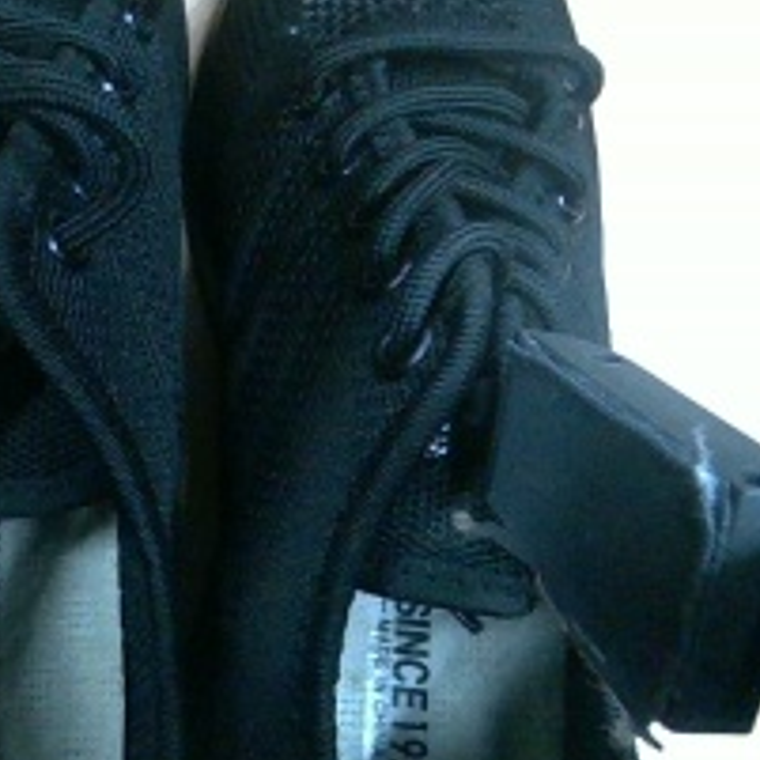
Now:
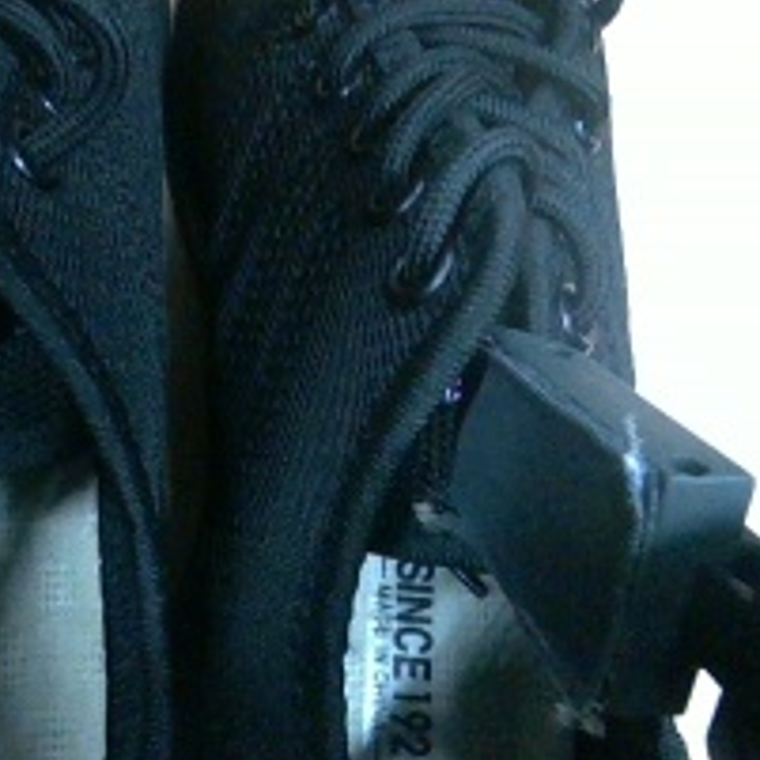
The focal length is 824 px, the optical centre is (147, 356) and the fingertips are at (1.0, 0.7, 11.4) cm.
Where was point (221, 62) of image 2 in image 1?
[235, 135]
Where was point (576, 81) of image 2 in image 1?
[556, 162]
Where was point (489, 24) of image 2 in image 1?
[479, 108]
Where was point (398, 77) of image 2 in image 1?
[392, 164]
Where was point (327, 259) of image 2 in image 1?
[325, 326]
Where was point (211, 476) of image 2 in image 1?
[223, 522]
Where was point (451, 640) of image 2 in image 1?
[446, 673]
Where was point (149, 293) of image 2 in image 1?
[167, 353]
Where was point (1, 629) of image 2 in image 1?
[29, 654]
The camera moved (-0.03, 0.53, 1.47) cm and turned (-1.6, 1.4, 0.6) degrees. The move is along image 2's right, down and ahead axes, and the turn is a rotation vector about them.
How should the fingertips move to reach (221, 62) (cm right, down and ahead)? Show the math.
Match in image 1: (235, 135)
Lens distortion: small
With the camera's turn undone = (235, 135) rotated by (1.6, -1.4, -0.6) degrees = (213, 110)
Disparity in y = 110 - 62 = 48 px
Pixels from centre = 110 - 356 = -246 px
Depth = (focal length × move down - pixels from centre × move ahead) / disparity = (824 × 0.53 - (-246) × 1.47) / 48 = (436.72 - (-361.62)) / 48 = 798.34 / 48 = 16.6 cm
Right of the camera = (x - centre x) × depth / focal length = (221 - 147) × 16.6 / 824 = 1.5 cm
Down from the camera = (y - centre y) × depth / focal length = (62 - 356) × 16.6 / 824 = -5.9 cm
Offset = (right, down, depth) - fingertips = (1.5, -5.9, 16.6) - (1.0, 0.7, 11.4) = (0.5, -6.6, 5.2) cm
If I closed now, would that point be between the fingertips? no
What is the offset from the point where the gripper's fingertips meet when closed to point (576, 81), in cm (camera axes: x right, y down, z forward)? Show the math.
Match in image 1: (556, 162)
Lens distortion: small
With the camera's turn undone = (556, 162) rotated by (1.6, -1.4, -0.6) degrees = (532, 136)
Disparity in y = 136 - 81 = 55 px
Pixels from centre = 136 - 356 = -220 px
Depth = (focal length × move down - pixels from centre × move ahead) / disparity = (824 × 0.53 - (-220) × 1.47) / 55 = (436.72 - (-323.4)) / 55 = 760.12 / 55 = 13.8 cm
Right of the camera = (x - centre x) × depth / focal length = (576 - 147) × 13.8 / 824 = 7.2 cm
Down from the camera = (y - centre y) × depth / focal length = (81 - 356) × 13.8 / 824 = -4.6 cm
Offset = (right, down, depth) - fingertips = (7.2, -4.6, 13.8) - (1.0, 0.7, 11.4) = (6.2, -5.3, 2.4) cm
If I closed now, would that point be between the fingertips? no
